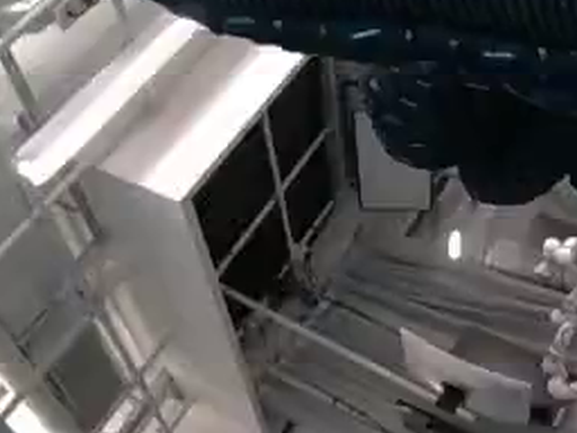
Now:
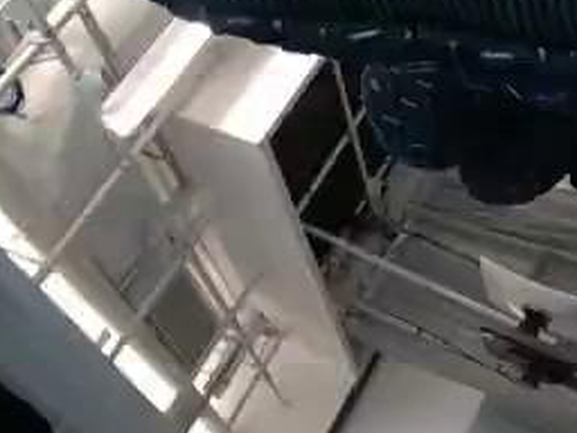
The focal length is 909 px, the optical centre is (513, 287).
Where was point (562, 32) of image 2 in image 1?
on the gripper
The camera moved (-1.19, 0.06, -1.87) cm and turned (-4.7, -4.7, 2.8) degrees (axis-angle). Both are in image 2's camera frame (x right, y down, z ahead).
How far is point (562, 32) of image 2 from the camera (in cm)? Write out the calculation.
Same point in image 1: it moves with the camera, so can't triangulate
Estimated depth ≈ 7.4 cm
